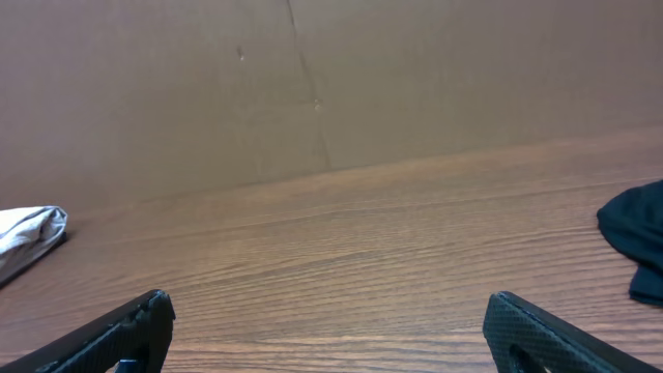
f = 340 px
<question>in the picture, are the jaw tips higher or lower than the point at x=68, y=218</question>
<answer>Lower.</answer>
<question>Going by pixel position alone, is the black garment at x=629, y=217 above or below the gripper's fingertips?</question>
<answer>Above.</answer>
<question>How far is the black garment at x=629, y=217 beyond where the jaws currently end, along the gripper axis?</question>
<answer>231 millimeters.</answer>
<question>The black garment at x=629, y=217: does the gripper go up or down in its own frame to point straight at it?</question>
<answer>Down.</answer>
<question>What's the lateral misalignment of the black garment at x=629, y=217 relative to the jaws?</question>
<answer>Right 311 millimeters.</answer>
